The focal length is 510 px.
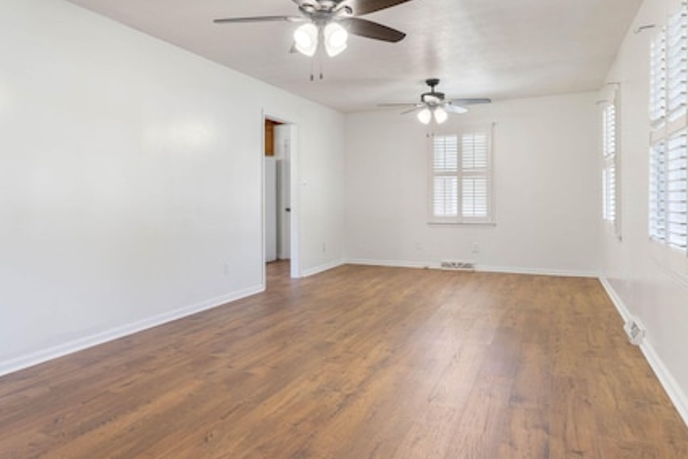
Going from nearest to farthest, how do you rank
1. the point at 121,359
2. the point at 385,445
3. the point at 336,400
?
the point at 385,445, the point at 336,400, the point at 121,359

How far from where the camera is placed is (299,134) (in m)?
7.20

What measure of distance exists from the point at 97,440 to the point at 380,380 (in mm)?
1634

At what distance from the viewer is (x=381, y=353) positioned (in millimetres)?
3795

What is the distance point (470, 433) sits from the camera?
98.5 inches

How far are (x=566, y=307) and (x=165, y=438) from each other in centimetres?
438

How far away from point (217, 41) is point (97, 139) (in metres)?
1.45

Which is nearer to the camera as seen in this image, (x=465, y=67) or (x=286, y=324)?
(x=286, y=324)

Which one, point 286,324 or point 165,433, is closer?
point 165,433

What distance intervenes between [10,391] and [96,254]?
1263 millimetres

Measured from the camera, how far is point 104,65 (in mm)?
3954

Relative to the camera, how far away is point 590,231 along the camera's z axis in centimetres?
753

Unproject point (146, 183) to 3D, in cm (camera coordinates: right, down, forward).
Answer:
(-174, -40, 440)

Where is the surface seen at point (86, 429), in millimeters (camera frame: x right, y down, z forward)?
(-1273, 985, 2444)

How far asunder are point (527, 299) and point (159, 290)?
3934mm

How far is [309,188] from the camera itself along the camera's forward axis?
7562 millimetres

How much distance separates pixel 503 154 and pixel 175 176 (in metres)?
5.09

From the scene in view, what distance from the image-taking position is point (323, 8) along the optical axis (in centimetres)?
323

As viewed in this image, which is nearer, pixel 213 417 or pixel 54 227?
pixel 213 417

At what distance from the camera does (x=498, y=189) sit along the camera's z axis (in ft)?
26.2

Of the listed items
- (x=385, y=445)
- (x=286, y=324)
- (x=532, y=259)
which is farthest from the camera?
(x=532, y=259)

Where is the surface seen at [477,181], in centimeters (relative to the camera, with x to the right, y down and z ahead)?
(202, -73, 809)

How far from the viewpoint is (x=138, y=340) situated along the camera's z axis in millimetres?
4028
